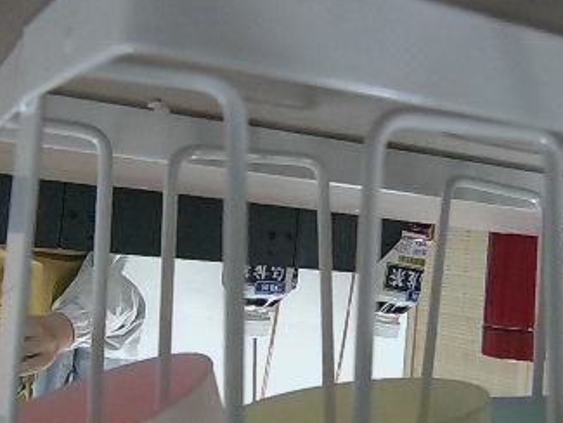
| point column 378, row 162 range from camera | 13.2 centimetres |
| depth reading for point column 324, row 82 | 10.0 centimetres |
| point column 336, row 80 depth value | 10.0 centimetres |
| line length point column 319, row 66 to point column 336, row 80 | 0.3 centimetres |
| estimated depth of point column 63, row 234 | 55.1 centimetres |
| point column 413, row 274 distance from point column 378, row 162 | 69.1 centimetres |
